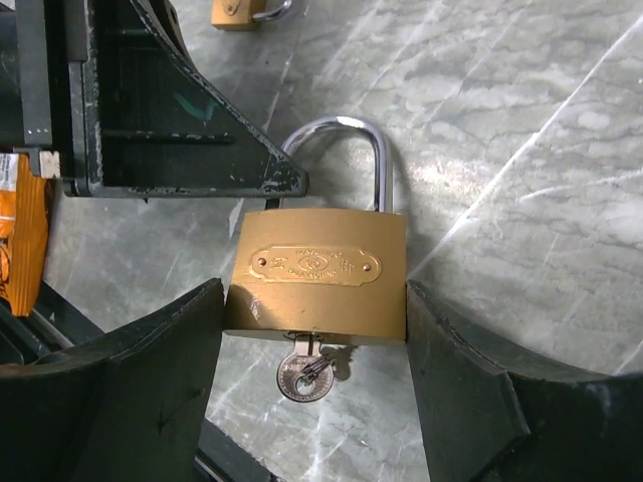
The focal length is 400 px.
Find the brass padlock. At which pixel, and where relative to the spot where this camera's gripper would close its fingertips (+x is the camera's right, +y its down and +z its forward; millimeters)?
(316, 271), offset (1, -7, -8)

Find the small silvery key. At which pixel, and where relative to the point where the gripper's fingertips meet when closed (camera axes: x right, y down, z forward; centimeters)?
(304, 377), offset (-0.4, 3.7, 1.0)

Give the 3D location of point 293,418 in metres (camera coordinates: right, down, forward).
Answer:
(-0.018, 0.091, 0.200)

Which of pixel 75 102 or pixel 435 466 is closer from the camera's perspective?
pixel 435 466

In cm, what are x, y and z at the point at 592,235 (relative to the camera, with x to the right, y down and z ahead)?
(9.8, -0.1, 14.6)

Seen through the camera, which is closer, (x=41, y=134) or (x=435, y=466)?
(x=435, y=466)

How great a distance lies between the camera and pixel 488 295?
16.1 cm

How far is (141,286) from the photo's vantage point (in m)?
0.27

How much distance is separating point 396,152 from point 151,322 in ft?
0.43

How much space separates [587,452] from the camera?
4.6 centimetres

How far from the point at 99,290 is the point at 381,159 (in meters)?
0.23

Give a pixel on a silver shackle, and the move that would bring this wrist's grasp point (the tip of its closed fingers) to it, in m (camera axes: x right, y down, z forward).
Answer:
[342,126], offset (0.012, -0.075, 0.047)

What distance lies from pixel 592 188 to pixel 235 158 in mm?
140

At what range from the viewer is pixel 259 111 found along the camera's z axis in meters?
0.23

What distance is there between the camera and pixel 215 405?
0.739ft

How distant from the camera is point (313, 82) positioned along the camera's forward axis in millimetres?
211

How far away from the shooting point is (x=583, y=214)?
14.8 cm

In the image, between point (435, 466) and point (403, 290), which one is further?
point (403, 290)

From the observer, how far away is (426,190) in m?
0.18

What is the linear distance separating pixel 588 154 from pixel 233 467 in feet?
0.76
